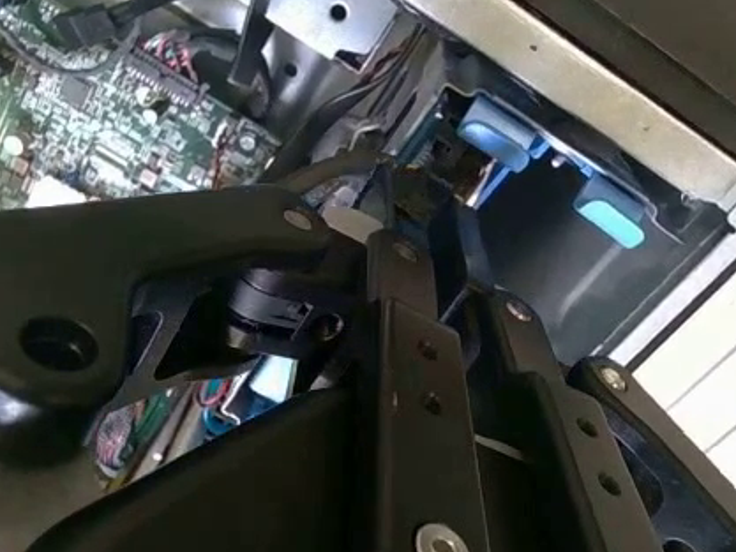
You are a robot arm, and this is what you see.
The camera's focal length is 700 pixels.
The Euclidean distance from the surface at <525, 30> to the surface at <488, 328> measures 55 millimetres.
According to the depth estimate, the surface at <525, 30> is 126 millimetres from the camera.
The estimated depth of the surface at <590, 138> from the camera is 151 millimetres.
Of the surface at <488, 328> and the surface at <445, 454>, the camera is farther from the surface at <488, 328>.
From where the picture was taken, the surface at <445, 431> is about 81 millimetres away.
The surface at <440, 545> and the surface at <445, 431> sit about 16 millimetres from each other.
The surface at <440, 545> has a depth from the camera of 67 millimetres.
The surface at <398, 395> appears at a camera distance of 83 millimetres.
